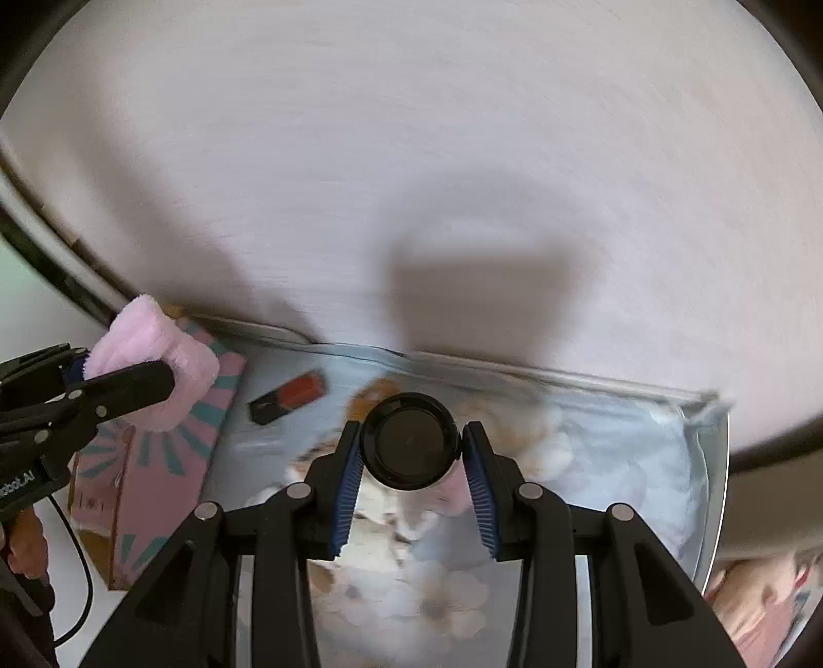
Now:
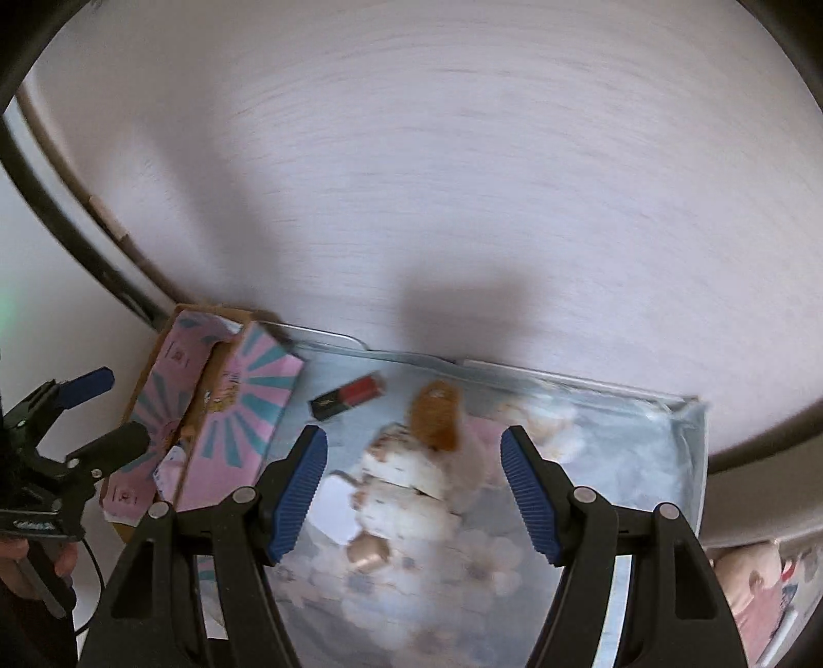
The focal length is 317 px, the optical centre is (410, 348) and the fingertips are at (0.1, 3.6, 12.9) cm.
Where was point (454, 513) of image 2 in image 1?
[401, 540]
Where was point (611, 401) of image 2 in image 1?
[607, 401]
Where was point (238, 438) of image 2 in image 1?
[178, 443]
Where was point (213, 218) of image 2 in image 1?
[131, 209]
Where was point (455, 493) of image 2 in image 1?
[402, 517]
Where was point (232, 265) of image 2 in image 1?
[164, 259]
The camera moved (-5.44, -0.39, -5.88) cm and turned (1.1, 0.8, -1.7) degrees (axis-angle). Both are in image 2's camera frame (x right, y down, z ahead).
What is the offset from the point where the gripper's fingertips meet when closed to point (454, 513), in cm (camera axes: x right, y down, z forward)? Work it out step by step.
Same point in image 1: (401, 540)
Lens distortion: too large to triangulate
Depth: about 26.6 cm
Right of the camera: about 4.1 cm
Down from the camera: about 15.4 cm
Offset = (right, down, depth) - fingertips = (4.1, 15.4, 26.6) - (0.1, 3.6, 12.9) = (4.0, 11.8, 13.7) cm
Between the fingers? no
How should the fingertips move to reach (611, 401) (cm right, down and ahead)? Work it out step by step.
Same point in image 1: (607, 401)
Lens distortion: too large to triangulate
Depth: about 27.0 cm
Right of the camera: about 20.3 cm
Down from the camera: about 5.3 cm
Offset = (right, down, depth) - fingertips = (20.3, 5.3, 27.0) - (0.1, 3.6, 12.9) = (20.2, 1.7, 14.1) cm
Between the fingers? no
